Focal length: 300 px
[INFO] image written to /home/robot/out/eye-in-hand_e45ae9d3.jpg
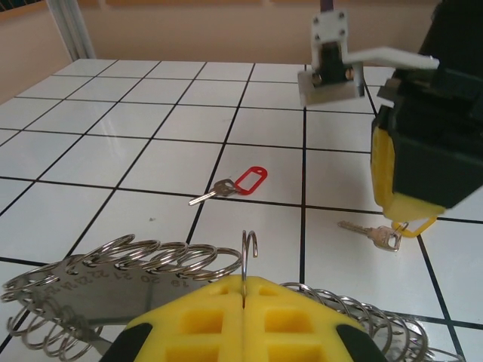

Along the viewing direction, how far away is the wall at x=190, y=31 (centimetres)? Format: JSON {"value_cm": 63.7}
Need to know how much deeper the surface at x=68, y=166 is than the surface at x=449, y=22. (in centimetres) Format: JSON {"value_cm": 18.9}
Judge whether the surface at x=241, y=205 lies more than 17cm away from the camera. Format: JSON {"value": true}
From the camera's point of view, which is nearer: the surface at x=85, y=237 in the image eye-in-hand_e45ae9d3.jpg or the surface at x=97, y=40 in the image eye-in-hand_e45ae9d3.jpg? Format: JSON {"value": "surface at x=85, y=237 in the image eye-in-hand_e45ae9d3.jpg"}
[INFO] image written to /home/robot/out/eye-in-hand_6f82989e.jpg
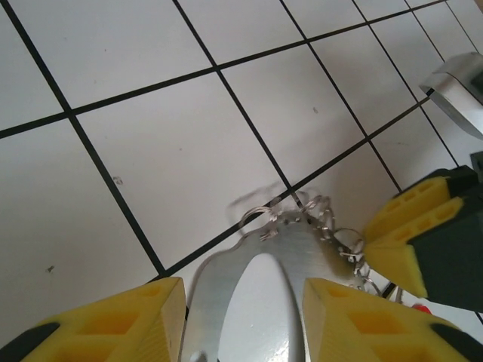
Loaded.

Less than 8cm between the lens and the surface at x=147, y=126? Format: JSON {"value": false}
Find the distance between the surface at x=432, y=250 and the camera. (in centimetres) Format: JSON {"value_cm": 15.1}
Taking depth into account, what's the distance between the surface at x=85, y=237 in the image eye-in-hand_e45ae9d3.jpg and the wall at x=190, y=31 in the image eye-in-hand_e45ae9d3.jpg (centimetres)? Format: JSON {"value_cm": 52.3}
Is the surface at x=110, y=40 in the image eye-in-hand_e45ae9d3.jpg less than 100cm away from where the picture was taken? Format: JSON {"value": true}
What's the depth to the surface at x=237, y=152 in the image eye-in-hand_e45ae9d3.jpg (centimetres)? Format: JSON {"value_cm": 36.7}
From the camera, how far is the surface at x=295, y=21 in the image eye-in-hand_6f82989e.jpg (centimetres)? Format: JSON {"value_cm": 26.1}
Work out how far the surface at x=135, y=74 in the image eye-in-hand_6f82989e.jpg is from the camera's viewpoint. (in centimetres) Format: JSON {"value_cm": 18.2}
